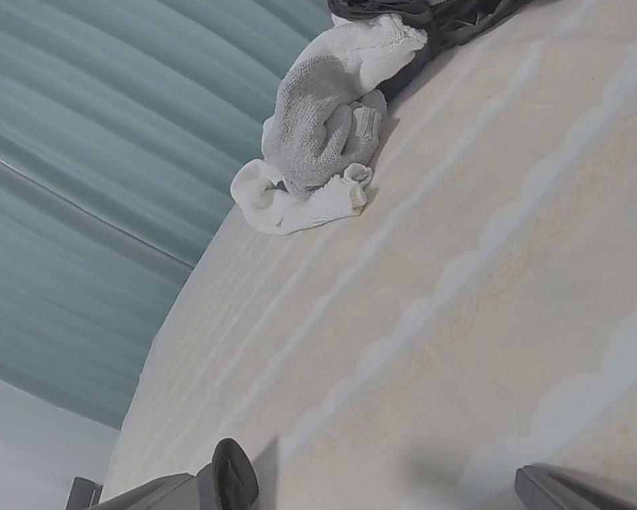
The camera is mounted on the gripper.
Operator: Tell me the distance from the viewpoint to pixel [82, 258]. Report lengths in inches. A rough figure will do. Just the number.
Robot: 65
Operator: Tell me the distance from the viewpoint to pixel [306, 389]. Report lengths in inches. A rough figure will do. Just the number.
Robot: 8
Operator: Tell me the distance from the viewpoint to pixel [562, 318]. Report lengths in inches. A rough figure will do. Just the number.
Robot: 4
